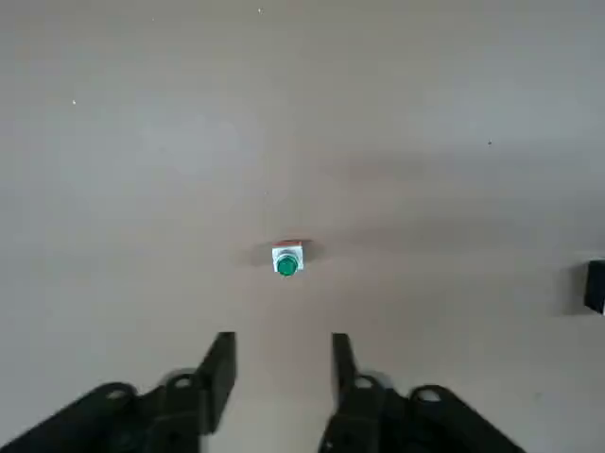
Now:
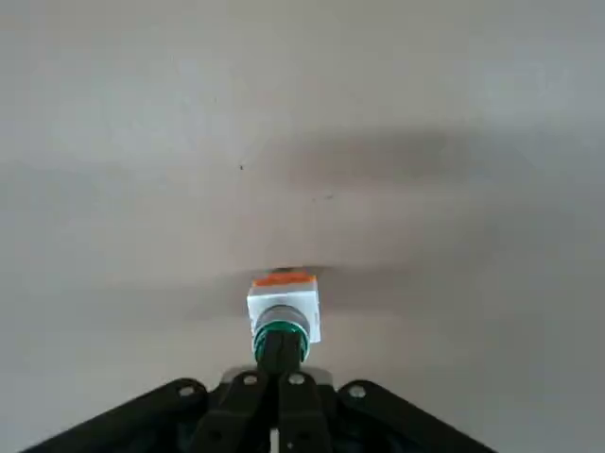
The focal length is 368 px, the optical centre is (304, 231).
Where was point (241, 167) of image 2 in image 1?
[267, 193]
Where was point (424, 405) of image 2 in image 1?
[356, 309]
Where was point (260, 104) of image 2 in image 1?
[276, 166]
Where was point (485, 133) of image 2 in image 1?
[376, 178]
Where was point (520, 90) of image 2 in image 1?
[390, 160]
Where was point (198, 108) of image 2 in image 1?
[248, 167]
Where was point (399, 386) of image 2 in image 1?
[343, 299]
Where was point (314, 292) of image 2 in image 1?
[300, 247]
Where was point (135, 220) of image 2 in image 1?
[218, 217]
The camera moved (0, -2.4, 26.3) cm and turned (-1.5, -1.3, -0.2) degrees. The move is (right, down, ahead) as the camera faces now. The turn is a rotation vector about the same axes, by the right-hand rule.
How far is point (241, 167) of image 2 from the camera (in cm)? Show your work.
In image 1: (267, 193)
Lens distortion: small
Corrected for the turn = (267, 193) rotated by (1.5, 1.3, 0.2) degrees = (275, 183)
Disparity in x = 275 - 241 = 34 px
Pixels from centre = 275 - 304 = -29 px
Depth = (focal length * move right - pixels from centre * move ahead) / disparity = (368 * 0 - (-29) * 26.3) / 34 = (0 - (-762.7)) / 34 = 762.7 / 34 = 22.4 cm
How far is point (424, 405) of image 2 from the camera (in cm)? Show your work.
In image 1: (356, 309)
Lens distortion: small
Corrected for the turn = (356, 309) rotated by (1.5, 1.3, 0.2) degrees = (364, 299)
Disparity in y = 299 - 405 = -106 px
Pixels from centre = 299 - 231 = 68 px
Depth = (focal length * move down - pixels from centre * move ahead) / disparity = (368 * (-2.4) - 68 * 26.3) / (-106) = (-883.2 - 1788.4) / (-106) = -2671.6 / (-106) = 25.2 cm
